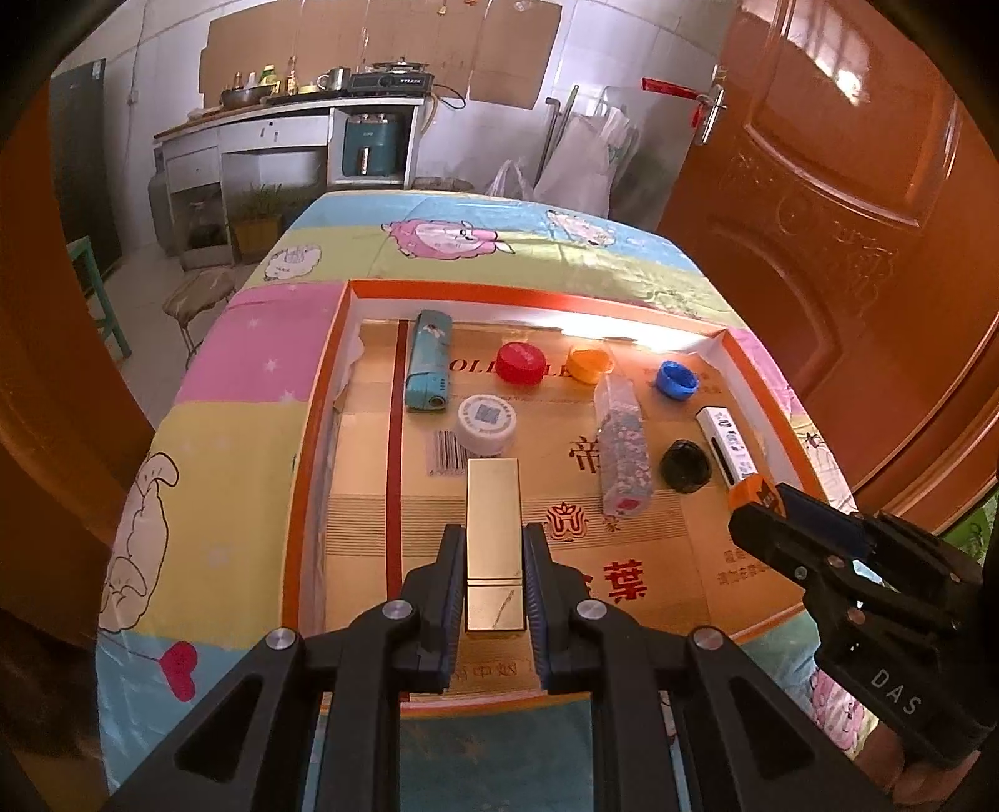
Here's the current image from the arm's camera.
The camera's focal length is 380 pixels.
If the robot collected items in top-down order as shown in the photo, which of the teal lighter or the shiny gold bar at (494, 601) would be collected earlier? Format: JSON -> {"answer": "the teal lighter"}
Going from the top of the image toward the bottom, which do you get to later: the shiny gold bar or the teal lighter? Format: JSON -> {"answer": "the shiny gold bar"}
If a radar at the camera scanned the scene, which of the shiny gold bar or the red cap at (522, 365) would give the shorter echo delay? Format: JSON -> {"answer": "the shiny gold bar"}
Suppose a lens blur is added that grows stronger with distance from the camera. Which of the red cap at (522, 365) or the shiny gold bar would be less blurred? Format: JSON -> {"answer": "the shiny gold bar"}
